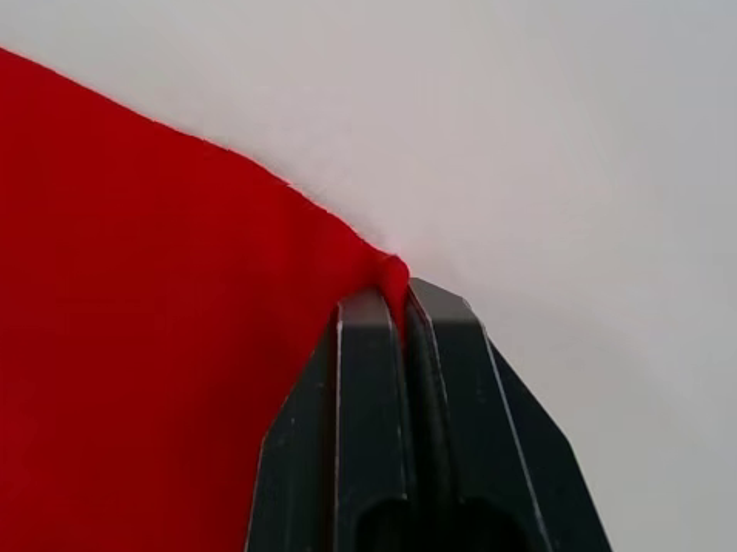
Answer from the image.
**Question:** how far away is point (201, 122) from the camera in this shot
Options: 11.3 cm | 6.3 cm
**Answer:** 11.3 cm

**Question:** In this picture, how far from the camera is point (239, 82)?
Options: 11.1 cm | 7.0 cm | 17.7 cm
**Answer:** 11.1 cm

**Question:** Given 25 cm, is point (276, 302) nearer the camera than that?
Options: Yes | No
**Answer:** Yes

**Question:** Estimate the distance that separates point (258, 111) and point (323, 222).
Options: 2.5 cm | 5.2 cm
**Answer:** 2.5 cm

**Question:** how far away is point (323, 222) from the camera in this shot
Options: 17.2 cm | 10.8 cm
**Answer:** 10.8 cm

**Question:** How far away does point (443, 141) sit from the point where this was shot?
Options: 6.5 cm | 10.7 cm
**Answer:** 10.7 cm

**Question:** how far is point (617, 344) from point (276, 302) in real life
Options: 5.7 cm | 1.3 cm | 2.7 cm
**Answer:** 5.7 cm

